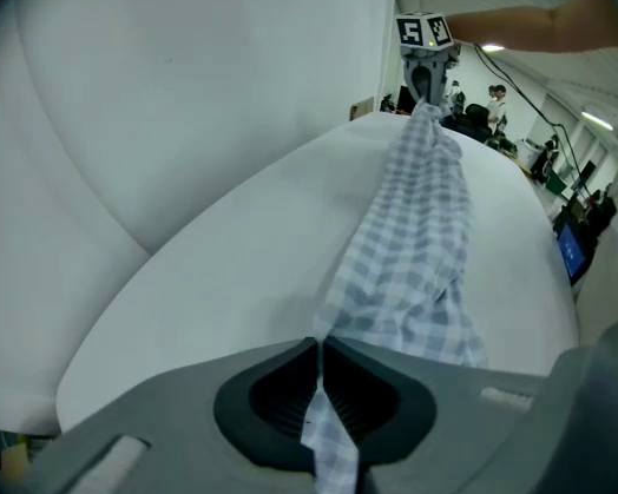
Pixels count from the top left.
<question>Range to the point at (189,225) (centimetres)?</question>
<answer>The depth is 23.3 cm.</answer>
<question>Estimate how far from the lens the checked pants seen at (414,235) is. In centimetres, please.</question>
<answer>It's about 18.9 cm away.</answer>
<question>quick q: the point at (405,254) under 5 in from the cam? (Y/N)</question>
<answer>N</answer>
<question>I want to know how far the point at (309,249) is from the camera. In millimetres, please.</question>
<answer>Its depth is about 195 mm.</answer>
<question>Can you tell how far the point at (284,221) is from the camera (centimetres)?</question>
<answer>Roughly 22.4 cm from the viewpoint.</answer>
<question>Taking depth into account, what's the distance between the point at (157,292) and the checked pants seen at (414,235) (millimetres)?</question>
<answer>About 306 mm, straight-line.</answer>
